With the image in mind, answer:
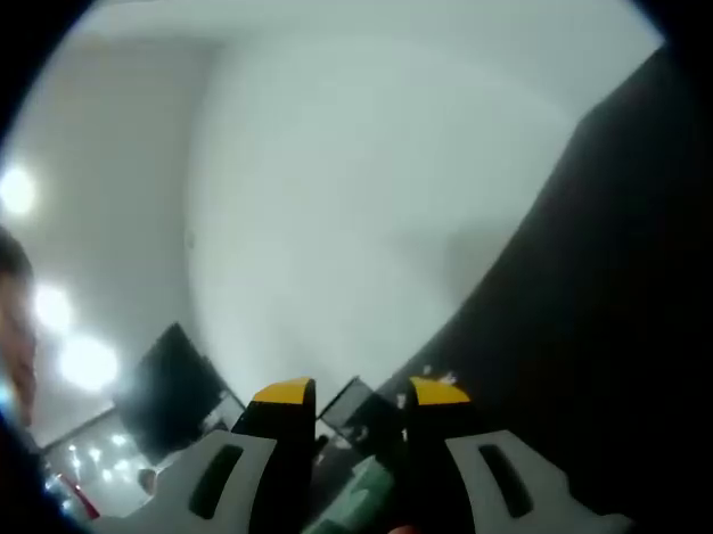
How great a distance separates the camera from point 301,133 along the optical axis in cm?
68.3

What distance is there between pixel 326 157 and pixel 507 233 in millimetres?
541

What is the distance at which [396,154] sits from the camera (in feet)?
1.830

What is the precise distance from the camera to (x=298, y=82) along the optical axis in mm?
618

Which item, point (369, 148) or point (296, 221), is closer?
point (369, 148)

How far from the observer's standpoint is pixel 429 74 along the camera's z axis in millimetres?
431

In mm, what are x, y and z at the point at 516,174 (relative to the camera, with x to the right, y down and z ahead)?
(358, -208, 422)

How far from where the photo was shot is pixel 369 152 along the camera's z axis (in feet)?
1.943

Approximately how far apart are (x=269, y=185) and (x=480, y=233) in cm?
73.2

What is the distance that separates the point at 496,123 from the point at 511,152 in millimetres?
75

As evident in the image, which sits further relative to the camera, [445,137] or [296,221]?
[296,221]

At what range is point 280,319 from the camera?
1.052 meters

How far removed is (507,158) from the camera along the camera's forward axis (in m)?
0.421

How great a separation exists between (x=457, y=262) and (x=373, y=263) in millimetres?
244

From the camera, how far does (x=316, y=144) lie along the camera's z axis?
0.668 meters

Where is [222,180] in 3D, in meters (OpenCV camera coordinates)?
(-0.656, -0.427, 0.993)

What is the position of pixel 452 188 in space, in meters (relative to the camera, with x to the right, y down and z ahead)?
(0.227, -0.187, 0.515)

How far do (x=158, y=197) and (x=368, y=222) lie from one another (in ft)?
4.280

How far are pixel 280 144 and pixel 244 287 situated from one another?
0.747 m

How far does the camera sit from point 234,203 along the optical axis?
984 millimetres
